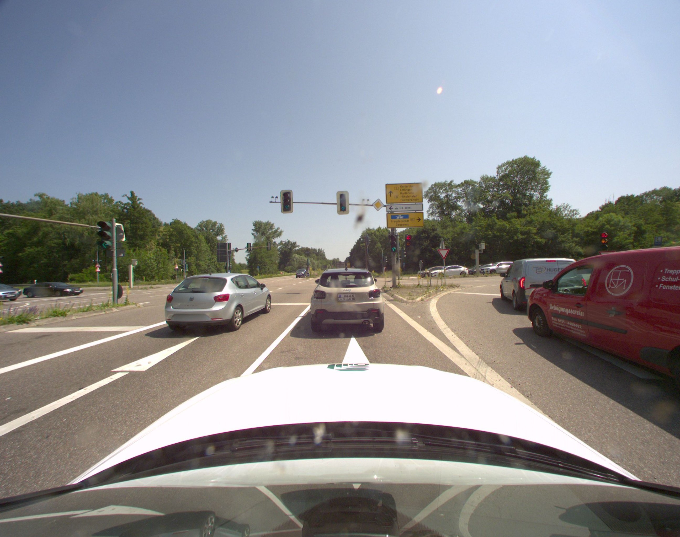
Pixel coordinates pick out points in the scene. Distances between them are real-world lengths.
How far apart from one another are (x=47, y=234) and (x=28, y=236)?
12.1 feet

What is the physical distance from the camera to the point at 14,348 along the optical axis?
506cm

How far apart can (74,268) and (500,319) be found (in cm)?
8414

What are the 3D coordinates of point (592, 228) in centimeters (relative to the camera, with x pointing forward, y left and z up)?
(4760, -4636, 715)

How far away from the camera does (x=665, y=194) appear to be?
76.1 meters

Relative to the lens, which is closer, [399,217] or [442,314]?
[442,314]

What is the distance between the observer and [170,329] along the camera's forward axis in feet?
19.4

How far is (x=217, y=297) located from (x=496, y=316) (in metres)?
7.80

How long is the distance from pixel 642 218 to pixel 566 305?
238 feet

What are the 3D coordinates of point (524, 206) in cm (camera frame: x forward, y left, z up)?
(5316, -3763, 1250)

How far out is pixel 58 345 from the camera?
5.19 meters

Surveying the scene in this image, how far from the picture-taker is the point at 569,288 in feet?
16.7

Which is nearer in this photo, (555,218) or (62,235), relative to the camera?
(555,218)

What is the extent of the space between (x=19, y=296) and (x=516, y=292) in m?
35.3

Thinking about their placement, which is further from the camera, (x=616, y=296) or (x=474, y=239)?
(x=474, y=239)

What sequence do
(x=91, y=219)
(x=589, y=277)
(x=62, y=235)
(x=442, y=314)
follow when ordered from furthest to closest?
(x=62, y=235) → (x=91, y=219) → (x=442, y=314) → (x=589, y=277)

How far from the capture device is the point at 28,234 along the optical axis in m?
59.5

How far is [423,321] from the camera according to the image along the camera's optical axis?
7233mm

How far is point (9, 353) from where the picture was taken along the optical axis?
15.5 ft

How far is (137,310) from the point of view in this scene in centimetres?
980

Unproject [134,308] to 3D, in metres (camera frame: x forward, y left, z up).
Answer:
(10.50, 8.68, -1.68)

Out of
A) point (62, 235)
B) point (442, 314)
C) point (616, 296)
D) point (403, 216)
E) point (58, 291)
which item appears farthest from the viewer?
point (62, 235)

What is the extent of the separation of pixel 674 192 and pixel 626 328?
12036 cm
